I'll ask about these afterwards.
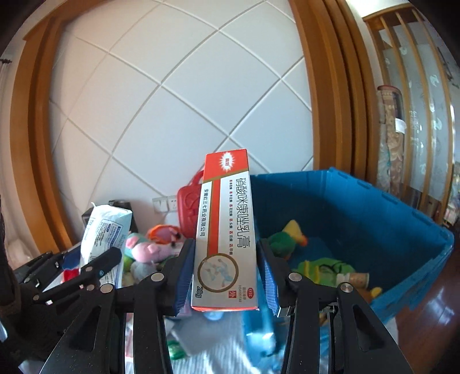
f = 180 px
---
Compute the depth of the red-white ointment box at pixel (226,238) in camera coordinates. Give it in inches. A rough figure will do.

about 5 inches

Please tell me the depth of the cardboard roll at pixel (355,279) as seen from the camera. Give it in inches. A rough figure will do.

about 13 inches

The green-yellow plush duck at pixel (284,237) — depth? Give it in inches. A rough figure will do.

about 22 inches

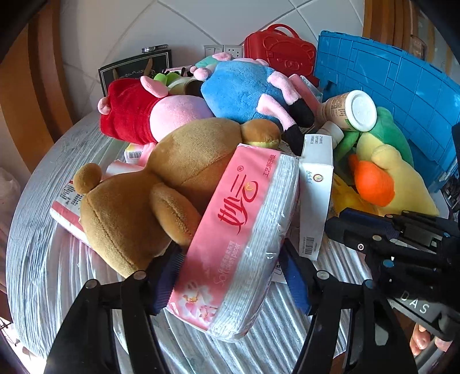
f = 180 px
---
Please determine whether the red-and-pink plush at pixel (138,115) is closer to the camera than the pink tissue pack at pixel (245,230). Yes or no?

no

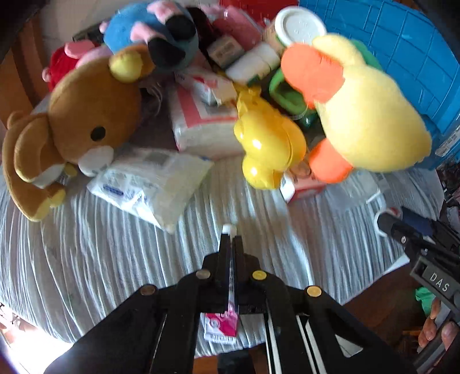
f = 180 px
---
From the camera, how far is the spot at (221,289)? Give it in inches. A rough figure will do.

about 3 inches

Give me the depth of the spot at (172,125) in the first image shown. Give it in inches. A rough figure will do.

about 29 inches

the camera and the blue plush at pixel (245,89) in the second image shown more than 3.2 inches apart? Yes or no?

yes

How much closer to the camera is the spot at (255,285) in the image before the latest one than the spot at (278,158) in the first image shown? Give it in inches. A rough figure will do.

30 inches

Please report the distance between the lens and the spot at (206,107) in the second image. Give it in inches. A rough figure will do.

about 7 inches

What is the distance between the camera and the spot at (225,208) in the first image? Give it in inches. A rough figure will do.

about 5 inches

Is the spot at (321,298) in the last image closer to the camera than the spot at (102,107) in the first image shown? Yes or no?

yes

